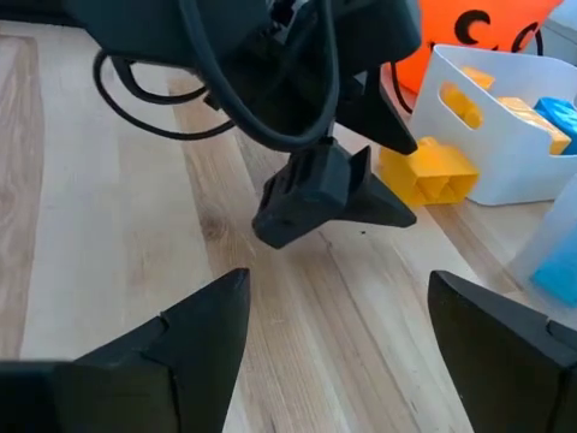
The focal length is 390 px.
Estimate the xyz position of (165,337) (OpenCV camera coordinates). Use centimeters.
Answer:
(-2.1, 2.1, 6.7)

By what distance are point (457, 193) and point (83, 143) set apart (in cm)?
28.4

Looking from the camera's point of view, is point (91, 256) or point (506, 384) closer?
point (506, 384)

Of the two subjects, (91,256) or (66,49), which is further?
(66,49)

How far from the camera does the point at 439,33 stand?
0.395 meters

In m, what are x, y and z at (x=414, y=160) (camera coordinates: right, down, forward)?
(0.096, -0.043, 0.295)

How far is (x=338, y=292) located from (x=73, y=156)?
0.643 feet

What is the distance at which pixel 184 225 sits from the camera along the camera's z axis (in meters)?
0.245

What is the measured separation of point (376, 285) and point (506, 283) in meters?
0.101

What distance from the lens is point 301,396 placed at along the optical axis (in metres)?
0.184

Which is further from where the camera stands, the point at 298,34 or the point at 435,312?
the point at 298,34

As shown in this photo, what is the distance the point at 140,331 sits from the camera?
0.070 metres

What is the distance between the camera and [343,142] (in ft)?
1.157

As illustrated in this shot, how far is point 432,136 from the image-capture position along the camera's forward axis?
357mm

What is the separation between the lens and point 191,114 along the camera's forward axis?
13.13 inches

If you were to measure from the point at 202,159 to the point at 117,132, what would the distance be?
66mm

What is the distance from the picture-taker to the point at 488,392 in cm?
7.6
